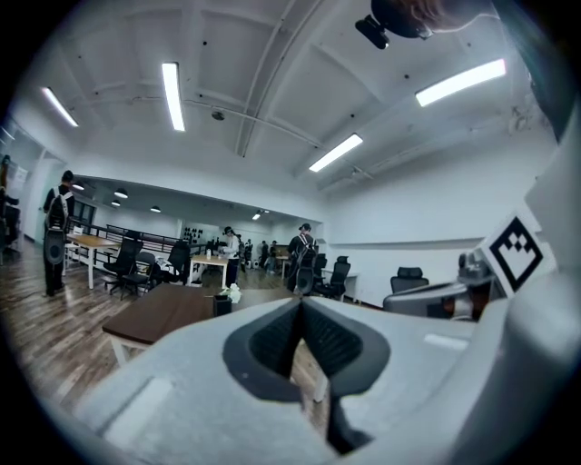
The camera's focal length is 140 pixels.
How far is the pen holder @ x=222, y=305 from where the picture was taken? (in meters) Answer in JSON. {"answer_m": 0.646}
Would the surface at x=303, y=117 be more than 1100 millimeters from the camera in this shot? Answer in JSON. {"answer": true}
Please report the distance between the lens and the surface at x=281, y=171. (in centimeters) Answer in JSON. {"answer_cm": 386.6}
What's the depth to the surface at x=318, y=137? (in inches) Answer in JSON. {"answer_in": 102.1}
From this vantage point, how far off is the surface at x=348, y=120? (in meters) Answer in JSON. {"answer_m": 2.049}
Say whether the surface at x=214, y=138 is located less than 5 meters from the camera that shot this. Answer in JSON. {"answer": true}
